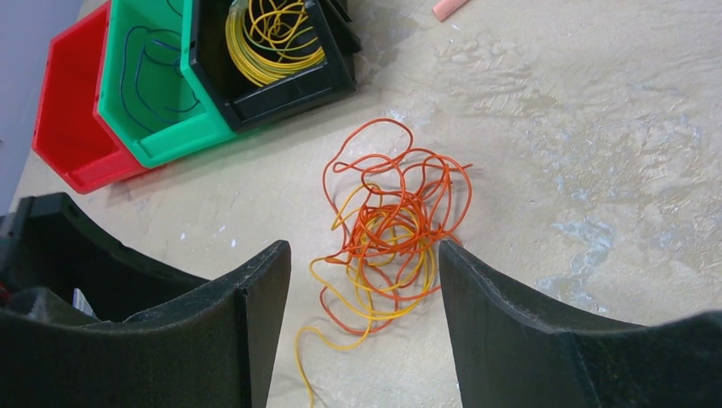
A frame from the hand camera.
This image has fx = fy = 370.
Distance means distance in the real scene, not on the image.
(1) Can you measure pixel (188, 19) to pixel (250, 388)? Answer in a sentence.
Solution: The distance is about 31.9 centimeters.
(2) What is the distance between the camera and pixel (352, 172)? Tell me briefly.
Solution: 29.8 centimeters from the camera.
(3) distance from camera to pixel (456, 168)? Tell me briefly.
Solution: 26.0 centimeters, roughly.
